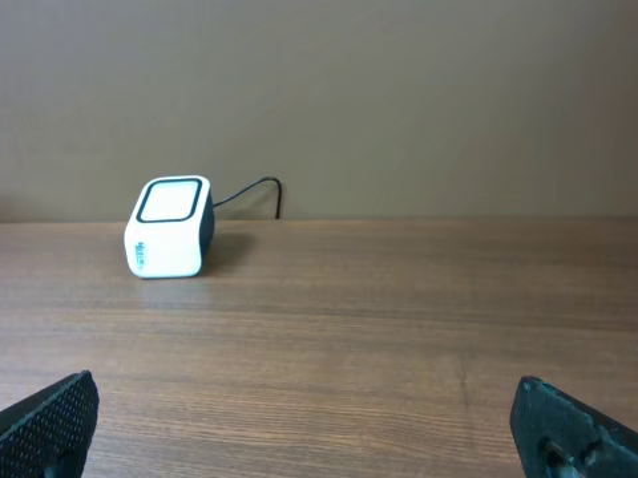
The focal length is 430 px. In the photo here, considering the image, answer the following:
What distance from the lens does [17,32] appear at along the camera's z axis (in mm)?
558

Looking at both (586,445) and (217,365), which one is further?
(217,365)

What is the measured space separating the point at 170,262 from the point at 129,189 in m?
0.220

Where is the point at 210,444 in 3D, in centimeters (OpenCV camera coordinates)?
(-7.5, 14.3, 29.6)

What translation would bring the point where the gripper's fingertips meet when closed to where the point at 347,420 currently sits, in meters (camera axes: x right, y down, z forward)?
(0.024, 0.095, 0.215)

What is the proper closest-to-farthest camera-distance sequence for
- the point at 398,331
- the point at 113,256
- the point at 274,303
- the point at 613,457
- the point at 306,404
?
the point at 613,457, the point at 306,404, the point at 398,331, the point at 274,303, the point at 113,256

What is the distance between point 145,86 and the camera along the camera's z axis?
0.573 metres

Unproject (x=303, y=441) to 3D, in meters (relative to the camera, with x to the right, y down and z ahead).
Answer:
(-0.011, 0.139, 0.295)

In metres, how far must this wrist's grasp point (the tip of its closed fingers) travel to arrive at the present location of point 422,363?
0.284

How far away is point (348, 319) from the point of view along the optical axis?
1.361 ft

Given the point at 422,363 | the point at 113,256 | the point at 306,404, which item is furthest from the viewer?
the point at 113,256

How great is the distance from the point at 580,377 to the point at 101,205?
25.66 inches

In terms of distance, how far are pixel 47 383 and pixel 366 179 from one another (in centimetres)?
43.5

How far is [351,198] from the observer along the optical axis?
615mm

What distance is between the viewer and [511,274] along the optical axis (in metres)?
0.470

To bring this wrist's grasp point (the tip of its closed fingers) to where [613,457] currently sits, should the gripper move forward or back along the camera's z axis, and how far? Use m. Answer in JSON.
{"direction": "back", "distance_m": 0.029}

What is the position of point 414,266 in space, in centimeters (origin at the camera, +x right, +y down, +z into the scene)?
(10.8, 3.1, 49.5)

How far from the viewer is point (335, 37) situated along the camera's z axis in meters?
0.524

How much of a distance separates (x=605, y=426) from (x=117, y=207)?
0.697m

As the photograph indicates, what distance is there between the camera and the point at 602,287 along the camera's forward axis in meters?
0.439

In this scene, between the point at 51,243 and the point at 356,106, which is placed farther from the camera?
the point at 51,243

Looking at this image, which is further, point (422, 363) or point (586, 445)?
point (422, 363)

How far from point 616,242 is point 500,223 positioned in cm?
12.9

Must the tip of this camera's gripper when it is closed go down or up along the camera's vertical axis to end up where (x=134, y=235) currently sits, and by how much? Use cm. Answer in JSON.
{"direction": "up", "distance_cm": 3.8}

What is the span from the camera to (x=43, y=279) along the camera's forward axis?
51.4cm

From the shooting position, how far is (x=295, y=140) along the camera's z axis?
23.04 inches

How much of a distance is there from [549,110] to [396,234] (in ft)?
0.787
